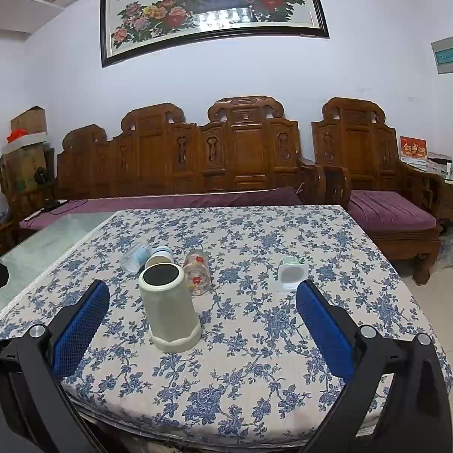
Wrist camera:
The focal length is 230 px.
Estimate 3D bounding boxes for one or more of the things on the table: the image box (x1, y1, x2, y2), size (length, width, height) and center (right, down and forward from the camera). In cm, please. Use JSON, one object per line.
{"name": "white plastic cup", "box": [138, 263, 202, 353], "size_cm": [7.1, 6.8, 13.5], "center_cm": [-8.4, 13.9, 32.9]}

